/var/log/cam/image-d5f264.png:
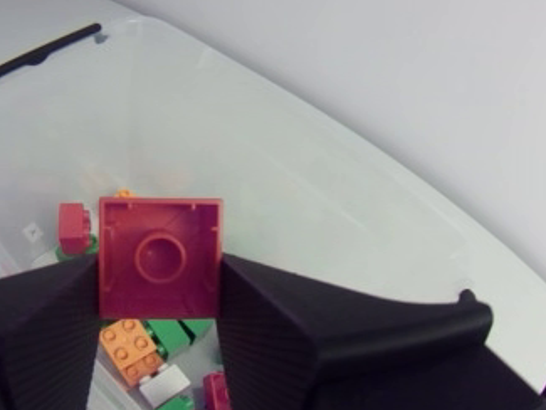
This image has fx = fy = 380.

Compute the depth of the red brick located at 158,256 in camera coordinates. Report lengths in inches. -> about 3.8 in
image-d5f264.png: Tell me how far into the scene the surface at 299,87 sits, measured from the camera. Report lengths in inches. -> about 21.0 in
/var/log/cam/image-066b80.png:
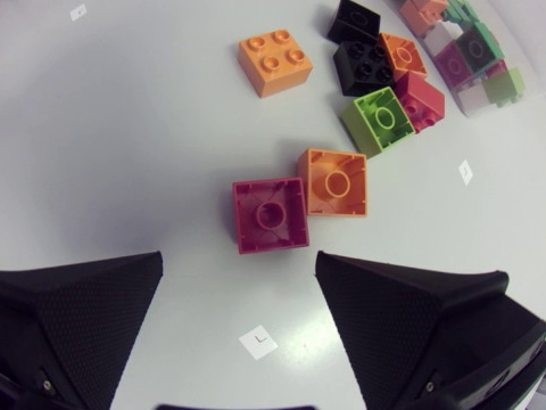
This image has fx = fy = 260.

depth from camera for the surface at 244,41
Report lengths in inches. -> about 4.9 in
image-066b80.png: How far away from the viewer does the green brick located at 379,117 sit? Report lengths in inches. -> about 5.5 in
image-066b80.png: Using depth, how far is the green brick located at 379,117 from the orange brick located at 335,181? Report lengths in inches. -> about 2.0 in
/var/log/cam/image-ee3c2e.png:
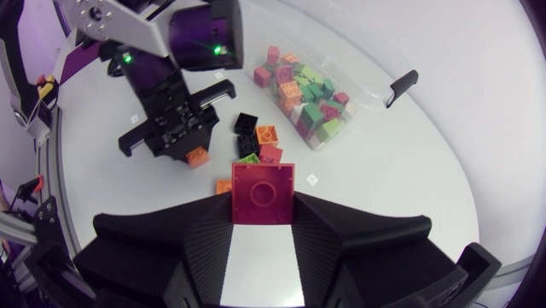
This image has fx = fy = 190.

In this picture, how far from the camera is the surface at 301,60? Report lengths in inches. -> about 9.1 in
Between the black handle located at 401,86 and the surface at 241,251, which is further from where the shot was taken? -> the surface at 241,251
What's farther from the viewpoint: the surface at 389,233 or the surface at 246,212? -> the surface at 246,212
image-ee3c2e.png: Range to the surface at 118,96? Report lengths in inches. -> about 13.4 in
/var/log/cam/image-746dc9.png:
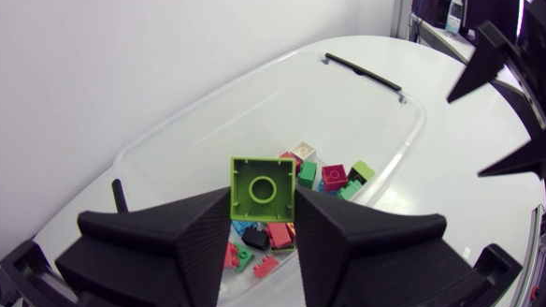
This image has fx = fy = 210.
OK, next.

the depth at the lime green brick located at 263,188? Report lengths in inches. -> about 4.0 in
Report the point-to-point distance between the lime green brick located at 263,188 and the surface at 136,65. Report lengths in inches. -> about 16.4 in
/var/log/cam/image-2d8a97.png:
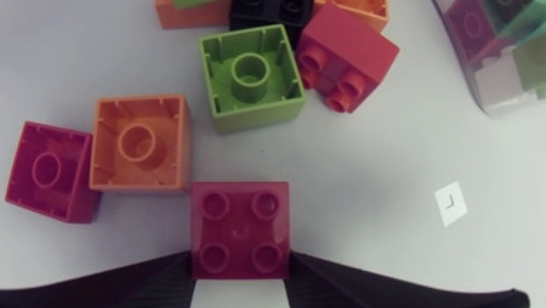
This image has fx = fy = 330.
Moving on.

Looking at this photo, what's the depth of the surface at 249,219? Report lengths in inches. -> about 3.8 in
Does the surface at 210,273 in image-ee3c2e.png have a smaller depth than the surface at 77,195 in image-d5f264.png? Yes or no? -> yes
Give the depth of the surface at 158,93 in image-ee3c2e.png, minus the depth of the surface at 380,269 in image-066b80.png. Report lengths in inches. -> 4.0 in
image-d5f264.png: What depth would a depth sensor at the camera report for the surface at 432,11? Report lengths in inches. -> about 14.6 in
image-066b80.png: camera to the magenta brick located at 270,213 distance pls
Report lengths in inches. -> about 4.7 in
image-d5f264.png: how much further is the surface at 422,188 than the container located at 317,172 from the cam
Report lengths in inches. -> about 10.0 in
